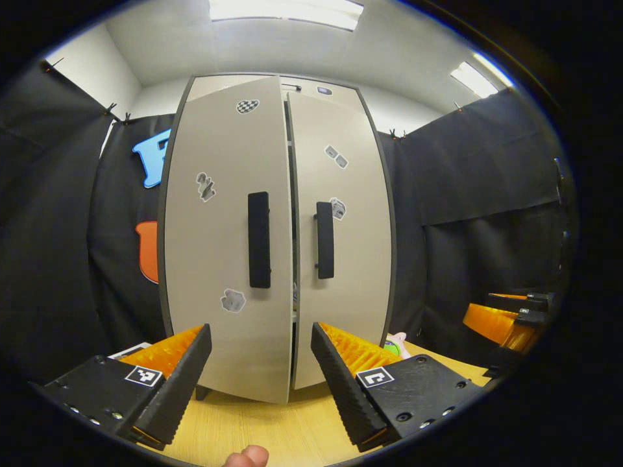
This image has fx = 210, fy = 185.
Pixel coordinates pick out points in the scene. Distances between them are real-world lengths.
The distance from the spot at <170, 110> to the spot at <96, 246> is 1.287 m.
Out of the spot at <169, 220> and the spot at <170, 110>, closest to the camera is the spot at <169, 220>.
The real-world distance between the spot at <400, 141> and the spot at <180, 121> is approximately 1.451 m.
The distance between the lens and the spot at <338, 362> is 0.093 m.
